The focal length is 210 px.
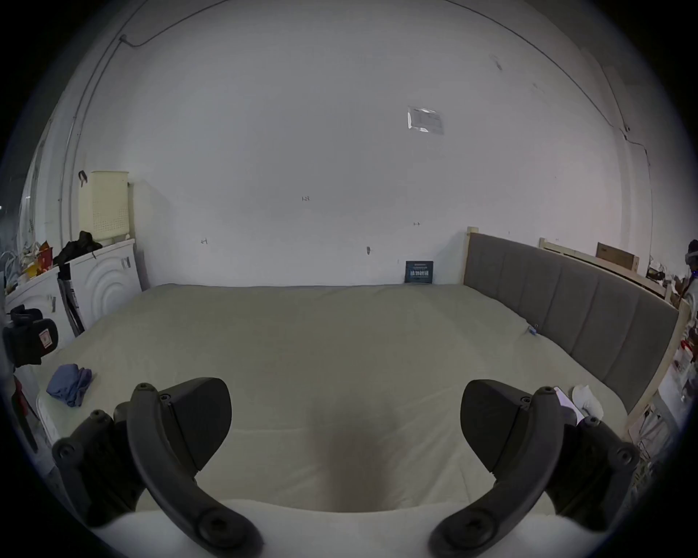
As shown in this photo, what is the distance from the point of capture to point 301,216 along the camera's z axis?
3.424 ft

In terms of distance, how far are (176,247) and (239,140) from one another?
0.775m

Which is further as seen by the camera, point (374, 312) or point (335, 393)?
point (374, 312)

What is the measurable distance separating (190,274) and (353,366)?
1.221 m

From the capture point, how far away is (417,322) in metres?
0.702

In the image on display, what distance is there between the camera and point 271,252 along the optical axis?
3.564 feet

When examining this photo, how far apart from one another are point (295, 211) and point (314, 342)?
0.720 meters

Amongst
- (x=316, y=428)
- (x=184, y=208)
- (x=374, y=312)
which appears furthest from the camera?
(x=184, y=208)

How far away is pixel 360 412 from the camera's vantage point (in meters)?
0.362

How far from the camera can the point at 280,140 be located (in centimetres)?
90.4

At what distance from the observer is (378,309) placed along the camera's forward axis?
81.6cm

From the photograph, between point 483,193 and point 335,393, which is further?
point 483,193

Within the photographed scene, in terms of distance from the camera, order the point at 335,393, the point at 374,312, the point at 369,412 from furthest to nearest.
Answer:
the point at 374,312, the point at 335,393, the point at 369,412

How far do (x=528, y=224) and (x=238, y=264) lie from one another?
79.36 inches

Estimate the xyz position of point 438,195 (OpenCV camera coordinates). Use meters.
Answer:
(0.512, -0.481, 1.054)

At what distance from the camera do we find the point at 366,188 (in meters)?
1.023

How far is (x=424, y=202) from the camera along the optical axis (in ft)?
3.488

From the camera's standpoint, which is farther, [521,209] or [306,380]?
[521,209]

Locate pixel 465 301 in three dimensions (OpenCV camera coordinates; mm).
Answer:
(520, 99, 829)

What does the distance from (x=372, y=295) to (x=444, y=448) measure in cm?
74.4

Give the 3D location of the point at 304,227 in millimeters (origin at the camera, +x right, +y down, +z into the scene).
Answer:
(-238, -275, 1063)

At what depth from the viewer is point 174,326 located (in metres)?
0.601

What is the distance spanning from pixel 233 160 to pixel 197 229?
46.0 centimetres
